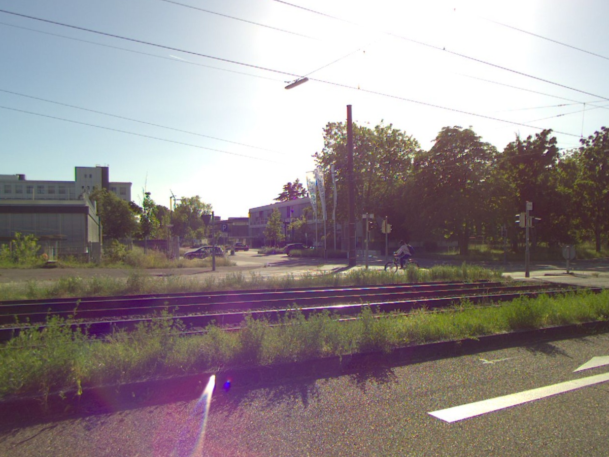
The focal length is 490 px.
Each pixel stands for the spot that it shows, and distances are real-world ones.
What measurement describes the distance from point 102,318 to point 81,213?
39.5 meters

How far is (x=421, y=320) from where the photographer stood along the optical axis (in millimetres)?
6865

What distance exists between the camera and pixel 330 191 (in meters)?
61.6

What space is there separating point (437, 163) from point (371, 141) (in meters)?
17.0

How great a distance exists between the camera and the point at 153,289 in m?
12.3

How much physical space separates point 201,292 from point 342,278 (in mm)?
5401

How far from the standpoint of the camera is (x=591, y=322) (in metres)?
8.65

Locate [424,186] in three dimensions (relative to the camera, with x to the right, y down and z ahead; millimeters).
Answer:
(11595, -3931, 47858)

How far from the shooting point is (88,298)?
413 inches

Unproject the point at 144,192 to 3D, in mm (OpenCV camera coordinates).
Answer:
(-10773, -2314, 32127)

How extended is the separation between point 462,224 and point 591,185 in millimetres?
14475

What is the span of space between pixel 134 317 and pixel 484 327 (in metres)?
5.63

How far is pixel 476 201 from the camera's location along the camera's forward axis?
160 feet

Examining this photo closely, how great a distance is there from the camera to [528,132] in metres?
47.5

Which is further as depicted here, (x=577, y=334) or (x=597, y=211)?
(x=597, y=211)

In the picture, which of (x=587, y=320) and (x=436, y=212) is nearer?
(x=587, y=320)

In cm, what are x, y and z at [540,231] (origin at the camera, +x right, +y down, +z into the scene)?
(2668, 36, 5651)

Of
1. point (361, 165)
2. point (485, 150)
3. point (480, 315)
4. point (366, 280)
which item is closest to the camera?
point (480, 315)

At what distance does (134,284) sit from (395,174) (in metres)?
54.5

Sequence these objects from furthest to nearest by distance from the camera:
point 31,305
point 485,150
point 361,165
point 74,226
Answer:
point 361,165 → point 485,150 → point 74,226 → point 31,305

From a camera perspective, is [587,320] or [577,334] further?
[587,320]

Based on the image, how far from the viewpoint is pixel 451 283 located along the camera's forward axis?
1699cm

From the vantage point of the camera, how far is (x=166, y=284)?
41.5 feet
